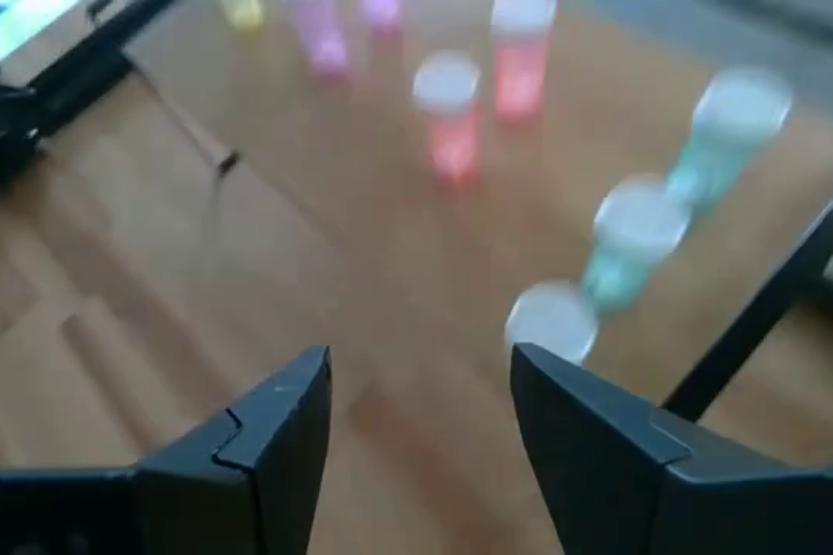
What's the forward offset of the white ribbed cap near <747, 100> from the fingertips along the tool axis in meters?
About 0.09 m, forward only.
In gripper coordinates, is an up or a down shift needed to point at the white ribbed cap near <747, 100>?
To aim directly at the white ribbed cap near <747, 100>, the end effector must shift, in its own frame, up.
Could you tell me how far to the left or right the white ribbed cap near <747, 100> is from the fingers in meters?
For the white ribbed cap near <747, 100>: 0.12 m to the right.
